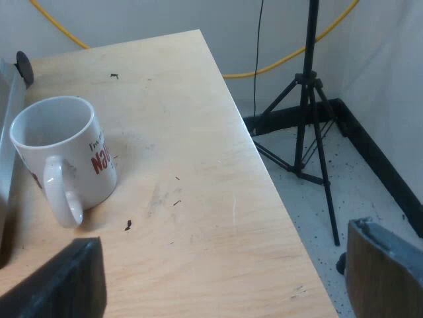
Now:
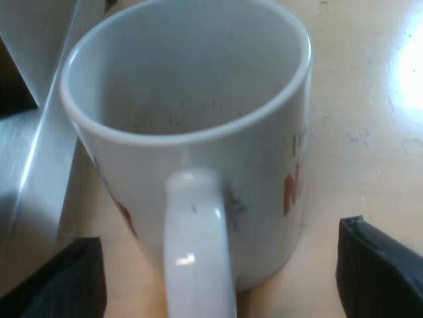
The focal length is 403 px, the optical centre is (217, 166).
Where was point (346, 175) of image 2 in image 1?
[140, 162]
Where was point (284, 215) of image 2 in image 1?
[97, 174]
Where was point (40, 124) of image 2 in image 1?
out of view
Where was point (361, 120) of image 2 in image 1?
[153, 139]
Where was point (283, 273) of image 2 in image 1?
[107, 201]
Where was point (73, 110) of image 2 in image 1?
[14, 140]
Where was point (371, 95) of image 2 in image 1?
[160, 127]
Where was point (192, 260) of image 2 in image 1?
[52, 178]
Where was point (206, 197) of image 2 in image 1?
[57, 162]
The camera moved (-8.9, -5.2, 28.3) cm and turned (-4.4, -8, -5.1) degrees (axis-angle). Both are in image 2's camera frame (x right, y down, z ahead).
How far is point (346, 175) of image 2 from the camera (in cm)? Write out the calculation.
In image 1: (140, 162)
Lens distortion: small
Corrected for the turn = (140, 162) rotated by (4.4, 8, 5.1) degrees = (199, 127)
Parallax in x = 199 − 346 = -147 px
Pixels from centre = 199 − 217 = -18 px
Depth = (focal length × move right − pixels from centre × move ahead) / parallax = (403 × (-8.9) − (-18) × 28.3) / (-147) = (-3586.7 − (-509.4)) / (-147) = -3077.3 / (-147) = 20.9 cm
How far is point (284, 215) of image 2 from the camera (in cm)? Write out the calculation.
In image 1: (97, 174)
Lens distortion: small
Corrected for the turn = (97, 174) rotated by (4.4, 8, 5.1) degrees = (157, 135)
Parallax in x = 157 − 284 = -127 px
Pixels from centre = 157 − 217 = -60 px
Depth = (focal length × move right − pixels from centre × move ahead) / parallax = (403 × (-8.9) − (-60) × 28.3) / (-127) = (-3586.7 − (-1698)) / (-127) = -1888.7 / (-127) = 14.9 cm
